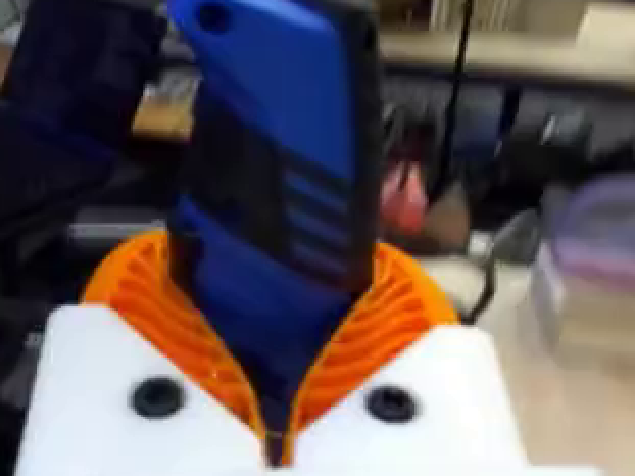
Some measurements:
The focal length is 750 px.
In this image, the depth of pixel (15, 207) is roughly 82.4 cm.
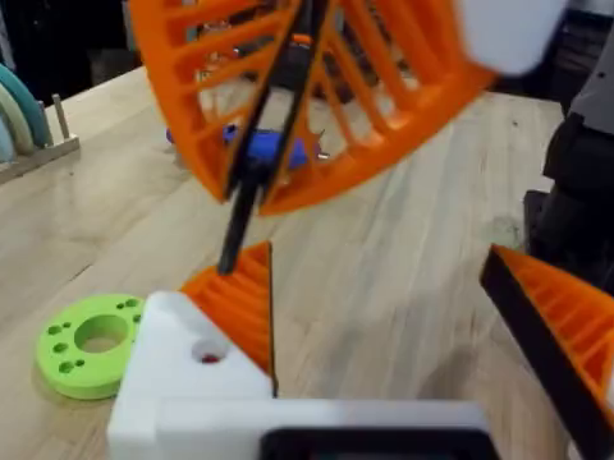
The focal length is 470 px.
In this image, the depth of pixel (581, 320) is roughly 14.8 cm.
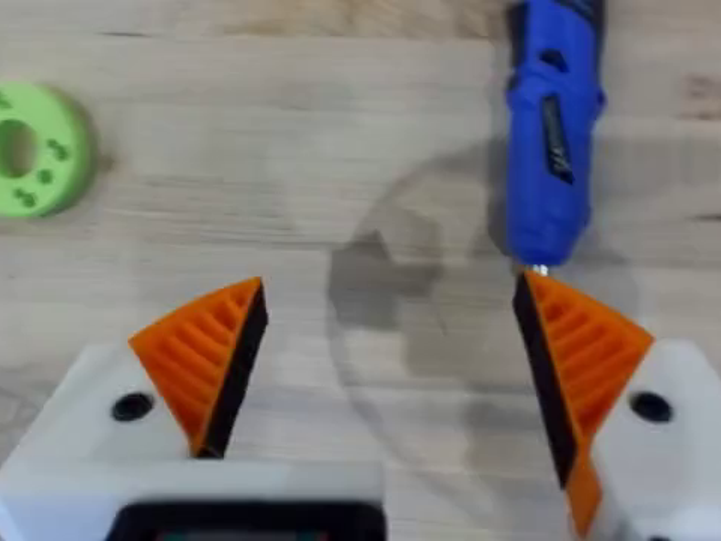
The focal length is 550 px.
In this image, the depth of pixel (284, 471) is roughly 11.7 cm.
